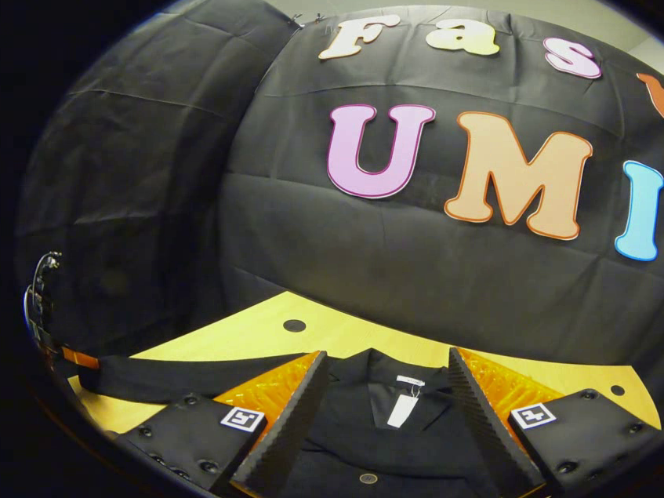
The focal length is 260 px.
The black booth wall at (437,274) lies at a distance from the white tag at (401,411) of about 39 centimeters.
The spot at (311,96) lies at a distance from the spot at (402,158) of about 45 centimeters.
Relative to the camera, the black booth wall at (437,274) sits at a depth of 60 centimeters.
